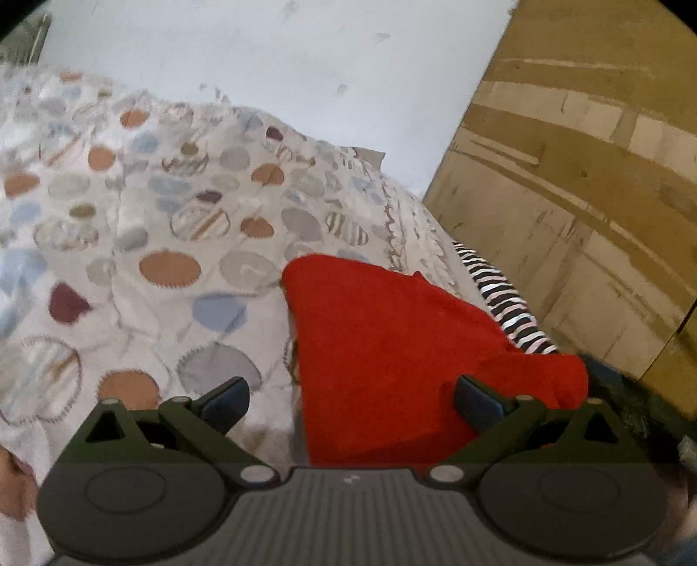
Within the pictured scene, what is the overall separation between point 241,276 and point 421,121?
1430 millimetres

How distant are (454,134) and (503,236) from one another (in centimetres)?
72.8

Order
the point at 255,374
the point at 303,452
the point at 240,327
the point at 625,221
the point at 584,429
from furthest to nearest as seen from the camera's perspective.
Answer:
the point at 625,221, the point at 240,327, the point at 255,374, the point at 303,452, the point at 584,429

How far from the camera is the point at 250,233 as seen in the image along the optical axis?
1.258 ft

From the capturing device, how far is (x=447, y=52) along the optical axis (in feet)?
3.853

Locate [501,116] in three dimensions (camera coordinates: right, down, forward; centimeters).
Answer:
(64.4, -80.6, 112.5)

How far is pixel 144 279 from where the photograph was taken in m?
0.254

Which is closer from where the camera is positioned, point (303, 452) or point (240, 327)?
point (303, 452)

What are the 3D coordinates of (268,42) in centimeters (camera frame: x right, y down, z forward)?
(-36.3, -111.7, 102.3)

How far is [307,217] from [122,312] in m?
0.322

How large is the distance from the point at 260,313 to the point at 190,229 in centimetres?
15.4

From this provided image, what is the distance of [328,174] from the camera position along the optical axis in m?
0.618

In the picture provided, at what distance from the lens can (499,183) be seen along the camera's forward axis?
3.636 ft

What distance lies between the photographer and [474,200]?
123.6 centimetres

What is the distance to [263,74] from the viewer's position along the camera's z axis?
111.2 cm

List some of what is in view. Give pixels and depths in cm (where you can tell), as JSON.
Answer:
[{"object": "small red garment", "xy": [392, 344]}, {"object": "patterned bed cover", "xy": [131, 227], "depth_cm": 30.4}]

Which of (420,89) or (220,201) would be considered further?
(420,89)

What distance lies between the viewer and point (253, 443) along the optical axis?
188mm
